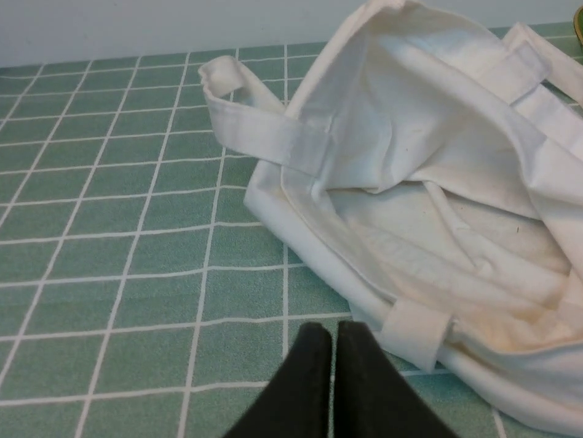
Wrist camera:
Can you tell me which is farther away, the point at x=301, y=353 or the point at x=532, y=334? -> The more distant is the point at x=532, y=334.
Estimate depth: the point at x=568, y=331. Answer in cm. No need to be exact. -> Approximately 27 centimeters.
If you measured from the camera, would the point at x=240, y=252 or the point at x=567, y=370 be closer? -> The point at x=567, y=370 is in front.
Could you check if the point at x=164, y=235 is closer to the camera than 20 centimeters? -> nope
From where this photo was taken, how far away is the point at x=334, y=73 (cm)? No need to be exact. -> That's 29 centimeters.
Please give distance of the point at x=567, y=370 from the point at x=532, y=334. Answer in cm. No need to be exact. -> The distance is about 3 centimeters.
